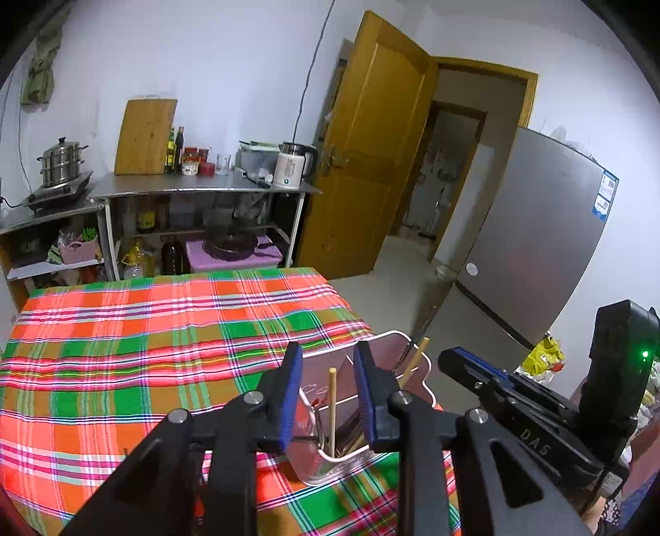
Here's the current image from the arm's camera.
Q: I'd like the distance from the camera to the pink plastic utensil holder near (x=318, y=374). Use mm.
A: about 249 mm
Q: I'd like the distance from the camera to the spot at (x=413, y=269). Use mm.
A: about 2591 mm
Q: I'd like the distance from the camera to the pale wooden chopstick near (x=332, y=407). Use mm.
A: about 170 mm
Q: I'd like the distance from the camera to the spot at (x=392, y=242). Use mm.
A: about 3125 mm
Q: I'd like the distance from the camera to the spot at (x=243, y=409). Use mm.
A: about 71 mm
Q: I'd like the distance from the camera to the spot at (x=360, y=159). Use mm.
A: about 1455 mm
